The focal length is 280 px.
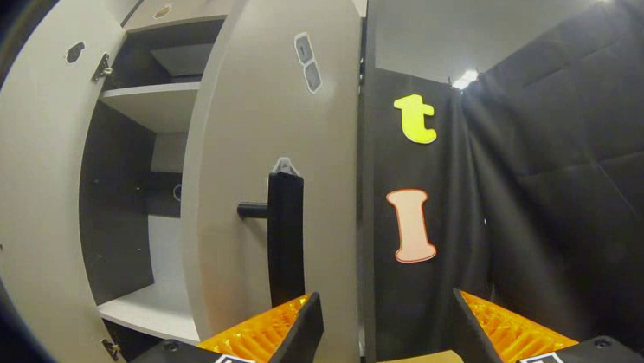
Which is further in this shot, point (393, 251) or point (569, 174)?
point (393, 251)

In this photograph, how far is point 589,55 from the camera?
450 mm

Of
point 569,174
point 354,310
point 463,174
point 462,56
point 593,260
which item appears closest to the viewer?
point 354,310

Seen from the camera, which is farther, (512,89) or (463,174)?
(463,174)

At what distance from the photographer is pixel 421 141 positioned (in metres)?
1.058

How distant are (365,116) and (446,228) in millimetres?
780

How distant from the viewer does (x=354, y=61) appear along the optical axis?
1.216 ft

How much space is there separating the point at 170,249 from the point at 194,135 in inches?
26.81

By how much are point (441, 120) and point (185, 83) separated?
1.023 meters

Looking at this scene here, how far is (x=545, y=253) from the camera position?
0.659 m

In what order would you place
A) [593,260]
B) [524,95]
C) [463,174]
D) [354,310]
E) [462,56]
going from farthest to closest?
1. [462,56]
2. [463,174]
3. [524,95]
4. [593,260]
5. [354,310]

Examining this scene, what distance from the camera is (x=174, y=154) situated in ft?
2.387

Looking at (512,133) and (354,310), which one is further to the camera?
(512,133)

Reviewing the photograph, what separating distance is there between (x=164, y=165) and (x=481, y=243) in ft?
3.755

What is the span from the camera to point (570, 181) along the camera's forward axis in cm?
56.8

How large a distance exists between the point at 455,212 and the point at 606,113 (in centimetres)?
69.2

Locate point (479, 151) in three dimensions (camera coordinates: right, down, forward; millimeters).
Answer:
(652, -145, 1007)

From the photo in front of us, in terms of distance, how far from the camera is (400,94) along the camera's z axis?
1.118 m

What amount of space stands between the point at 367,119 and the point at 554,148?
2.329ft

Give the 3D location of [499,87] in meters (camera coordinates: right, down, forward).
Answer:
(0.698, -0.439, 0.886)

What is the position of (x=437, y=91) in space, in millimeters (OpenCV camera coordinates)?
(531, -490, 1161)

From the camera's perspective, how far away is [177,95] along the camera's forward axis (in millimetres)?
506

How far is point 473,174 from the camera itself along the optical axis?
1.012m
